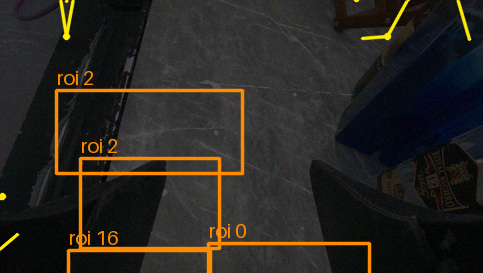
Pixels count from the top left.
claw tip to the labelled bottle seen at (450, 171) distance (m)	0.19
